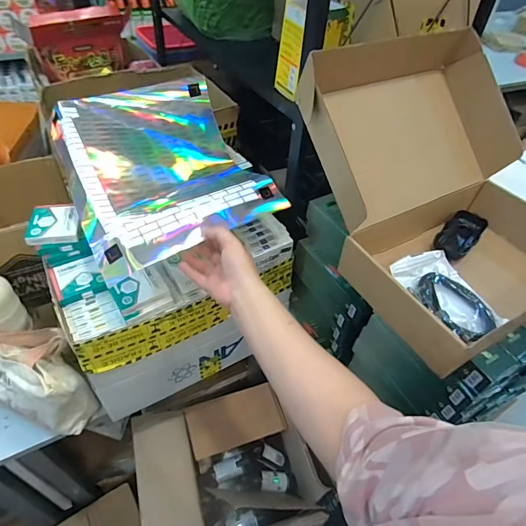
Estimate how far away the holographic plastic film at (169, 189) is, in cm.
62.4
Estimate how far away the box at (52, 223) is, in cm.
66.7
